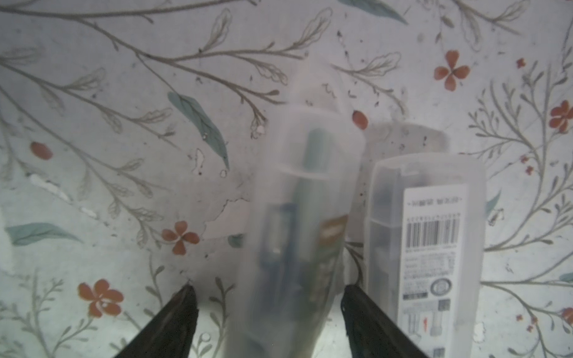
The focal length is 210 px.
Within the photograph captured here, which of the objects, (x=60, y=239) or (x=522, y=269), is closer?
(x=60, y=239)

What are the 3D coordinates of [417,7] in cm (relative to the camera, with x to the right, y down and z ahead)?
(5.2, -6.4, 8.6)

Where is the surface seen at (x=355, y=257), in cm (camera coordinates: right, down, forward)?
(3.2, 3.5, 10.1)

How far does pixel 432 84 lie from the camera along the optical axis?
0.092 metres

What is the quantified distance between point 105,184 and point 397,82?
0.422ft

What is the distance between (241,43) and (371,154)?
0.227 feet

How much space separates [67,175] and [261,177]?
0.079 meters

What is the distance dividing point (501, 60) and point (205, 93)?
12.5cm

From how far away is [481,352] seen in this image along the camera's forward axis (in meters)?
0.120

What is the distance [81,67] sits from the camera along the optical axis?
0.247 ft

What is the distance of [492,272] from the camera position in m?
0.112

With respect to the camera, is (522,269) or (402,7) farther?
(522,269)

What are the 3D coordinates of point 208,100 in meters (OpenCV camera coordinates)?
(-0.032, -0.030, 0.083)

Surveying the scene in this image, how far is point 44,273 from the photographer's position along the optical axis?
86 millimetres

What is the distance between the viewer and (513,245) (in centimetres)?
11.1

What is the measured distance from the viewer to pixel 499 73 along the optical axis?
9.4 centimetres

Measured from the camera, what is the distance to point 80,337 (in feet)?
0.304

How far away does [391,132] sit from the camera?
0.094 meters

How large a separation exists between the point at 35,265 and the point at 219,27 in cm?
12.3

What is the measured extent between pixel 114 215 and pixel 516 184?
183 mm

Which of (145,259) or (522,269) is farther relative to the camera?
(522,269)
